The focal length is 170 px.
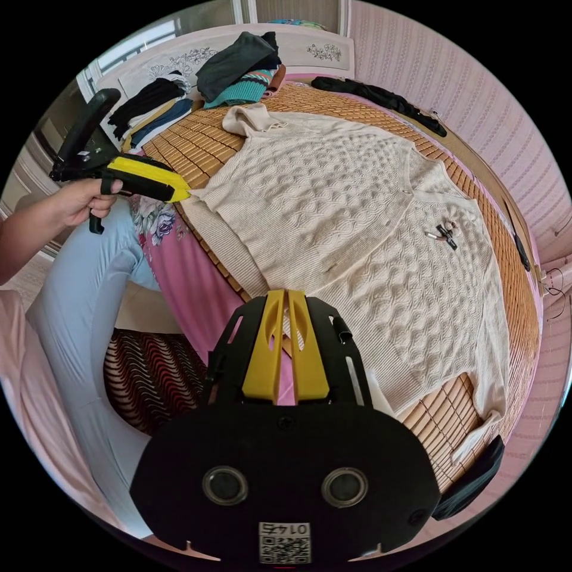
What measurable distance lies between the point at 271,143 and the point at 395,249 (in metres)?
0.288

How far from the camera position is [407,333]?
0.164 m

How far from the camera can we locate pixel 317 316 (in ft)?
0.306

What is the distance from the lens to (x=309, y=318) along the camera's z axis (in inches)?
3.63

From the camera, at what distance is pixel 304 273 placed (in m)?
0.184

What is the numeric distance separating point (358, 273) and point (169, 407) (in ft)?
1.418

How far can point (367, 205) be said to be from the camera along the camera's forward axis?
0.208 m

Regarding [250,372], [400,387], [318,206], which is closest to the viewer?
[250,372]

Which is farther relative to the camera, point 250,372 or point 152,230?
point 152,230

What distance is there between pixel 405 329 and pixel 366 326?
0.177ft

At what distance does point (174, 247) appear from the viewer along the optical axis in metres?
0.210

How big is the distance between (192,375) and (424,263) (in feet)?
1.915

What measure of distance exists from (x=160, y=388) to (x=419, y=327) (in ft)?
1.579

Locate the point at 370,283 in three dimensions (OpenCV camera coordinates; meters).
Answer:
(0.098, -0.010, 0.180)

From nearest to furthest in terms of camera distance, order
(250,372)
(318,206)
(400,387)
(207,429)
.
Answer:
1. (207,429)
2. (250,372)
3. (400,387)
4. (318,206)

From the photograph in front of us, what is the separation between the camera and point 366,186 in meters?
0.220

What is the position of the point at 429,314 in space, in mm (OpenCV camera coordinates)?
(186, 29, 168)

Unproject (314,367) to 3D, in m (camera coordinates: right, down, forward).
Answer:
(0.012, 0.032, 0.067)

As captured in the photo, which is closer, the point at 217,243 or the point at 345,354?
the point at 345,354

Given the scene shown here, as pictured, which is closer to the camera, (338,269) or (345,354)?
(345,354)

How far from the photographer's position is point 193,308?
0.628 ft

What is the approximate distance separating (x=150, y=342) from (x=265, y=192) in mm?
429

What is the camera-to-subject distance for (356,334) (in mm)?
168
